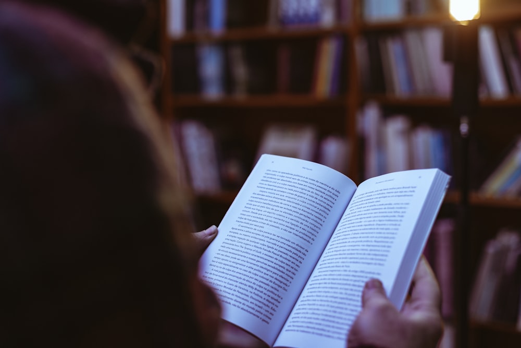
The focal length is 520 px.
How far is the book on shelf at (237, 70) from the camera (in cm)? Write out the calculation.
Edges: (235, 43), (242, 96)
Actual span ≈ 27.0 cm
Apparent span = √((242 - 235)² + (96 - 43)²) = 53 px
Distance from the camera = focal length × actual span / apparent span = 520 × 27.0 / 53 = 264.9 cm
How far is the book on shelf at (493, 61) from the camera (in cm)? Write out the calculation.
Edges: (481, 26), (500, 98)
Actual span ≈ 29.4 cm
Apparent span = √((500 - 481)² + (98 - 26)²) = 74 px
Distance from the camera = focal length × actual span / apparent span = 520 × 29.4 / 74 = 206.6 cm
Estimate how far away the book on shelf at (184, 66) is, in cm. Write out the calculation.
Edges: (184, 44), (186, 93)
Actual span ≈ 26.3 cm
Apparent span = √((186 - 184)² + (93 - 44)²) = 49 px
Distance from the camera = focal length × actual span / apparent span = 520 × 26.3 / 49 = 279.1 cm
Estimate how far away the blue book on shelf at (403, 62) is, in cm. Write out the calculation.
Edges: (399, 37), (405, 95)
Actual span ≈ 25.3 cm
Apparent span = √((405 - 399)² + (95 - 37)²) = 58 px
Distance from the camera = focal length × actual span / apparent span = 520 × 25.3 / 58 = 226.8 cm
